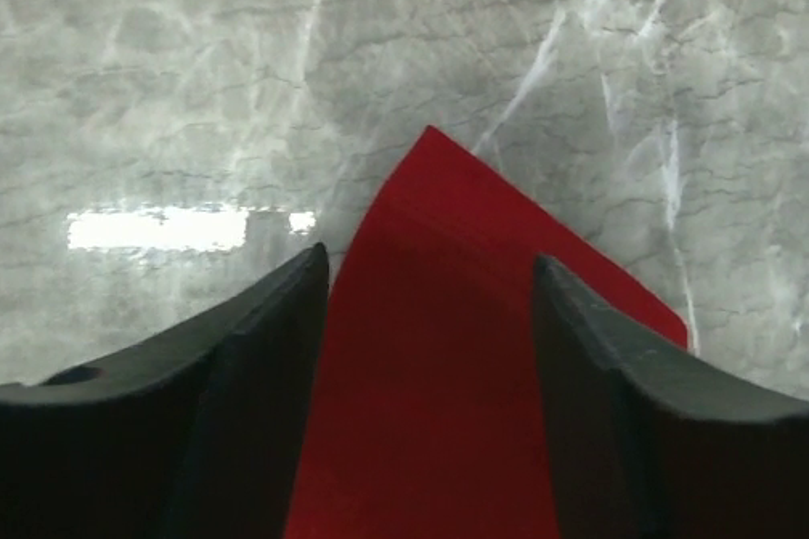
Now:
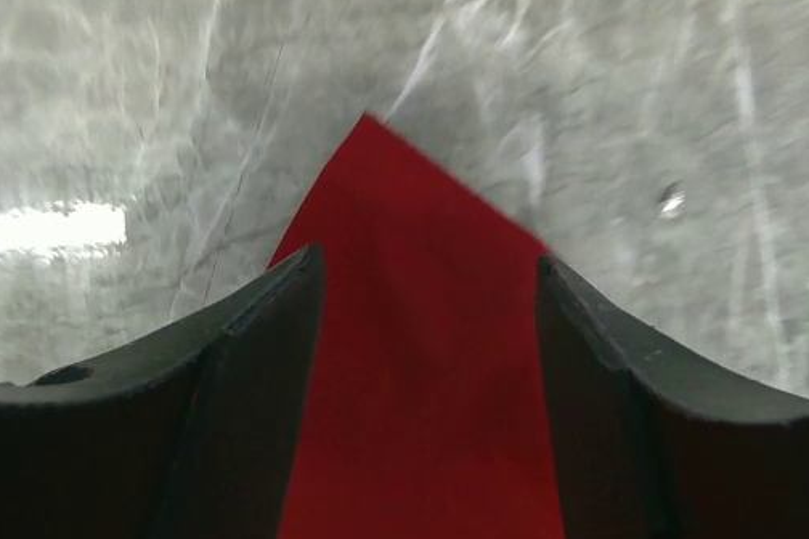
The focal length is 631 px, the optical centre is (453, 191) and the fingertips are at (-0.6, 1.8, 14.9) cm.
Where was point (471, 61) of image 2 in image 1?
[597, 60]
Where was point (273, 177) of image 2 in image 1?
[371, 187]
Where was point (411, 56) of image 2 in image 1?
[528, 54]
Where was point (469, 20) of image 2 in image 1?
[596, 12]
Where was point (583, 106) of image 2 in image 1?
[732, 112]
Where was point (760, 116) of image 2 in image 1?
out of view
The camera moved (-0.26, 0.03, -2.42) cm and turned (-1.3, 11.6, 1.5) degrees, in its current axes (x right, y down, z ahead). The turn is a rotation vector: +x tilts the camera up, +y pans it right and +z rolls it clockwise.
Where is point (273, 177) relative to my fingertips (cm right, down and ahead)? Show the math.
In image 1: (371, 187)
Lens distortion: small
Corrected for the turn = (371, 187) rotated by (1.3, -11.6, -1.5) degrees = (235, 176)
Shift in x = 235 - 273 = -38 px
Pixels from centre = 235 - 453 = -218 px
Depth = (focal length * move right - pixels from centre * move ahead) / shift = (631 * (-0.26) - (-218) * (-2.42)) / (-38) = (-164.06 - 527.56) / (-38) = -691.62 / (-38) = 18.2 cm
Right of the camera = (x - centre x) * depth / focal length = (273 - 453) * 18.2 / 631 = -5.2 cm
Down from the camera = (y - centre y) * depth / focal length = (177 - 191) * 18.2 / 631 = -0.4 cm
Offset = (right, down, depth) - fingertips = (-5.2, -0.4, 18.2) - (-0.6, 1.8, 14.9) = (-4.6, -2.2, 3.3) cm
Between the fingers? no
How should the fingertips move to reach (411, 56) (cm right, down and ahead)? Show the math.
In image 1: (528, 54)
Lens distortion: small
Corrected for the turn = (528, 54) rotated by (1.3, -11.6, -1.5) degrees = (396, 39)
Shift in y = 39 - 56 = -17 px
Pixels from centre = 39 - 191 = -152 px
Depth = (focal length * move down - pixels from centre * move ahead) / shift = (631 * 0.03 - (-152) * (-2.42)) / (-17) = (18.93 - 367.84) / (-17) = -348.91 / (-17) = 20.5 cm
Right of the camera = (x - centre x) * depth / focal length = (411 - 453) * 20.5 / 631 = -1.4 cm
Down from the camera = (y - centre y) * depth / focal length = (56 - 191) * 20.5 / 631 = -4.4 cm
Offset = (right, down, depth) - fingertips = (-1.4, -4.4, 20.5) - (-0.6, 1.8, 14.9) = (-0.8, -6.2, 5.6) cm
Between the fingers? no
